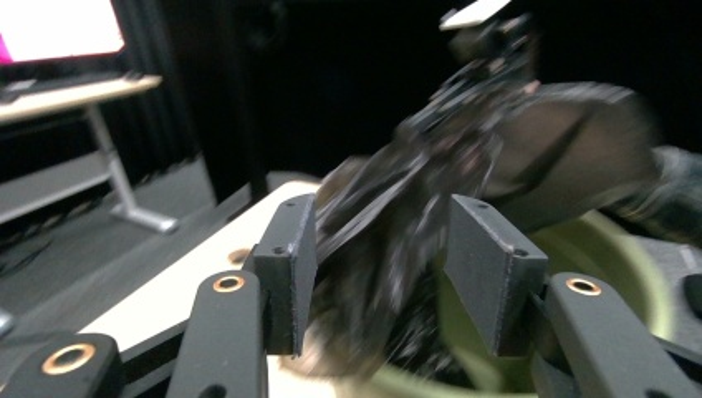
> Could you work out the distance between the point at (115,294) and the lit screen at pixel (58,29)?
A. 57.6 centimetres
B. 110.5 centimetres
B
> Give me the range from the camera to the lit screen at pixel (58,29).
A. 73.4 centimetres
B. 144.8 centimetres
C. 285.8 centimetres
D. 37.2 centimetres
B
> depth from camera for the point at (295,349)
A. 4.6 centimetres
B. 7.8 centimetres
B
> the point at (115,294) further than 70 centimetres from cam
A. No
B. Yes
B
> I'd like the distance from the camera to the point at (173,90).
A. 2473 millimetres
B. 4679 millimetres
A
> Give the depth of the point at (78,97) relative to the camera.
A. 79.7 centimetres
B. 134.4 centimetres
B
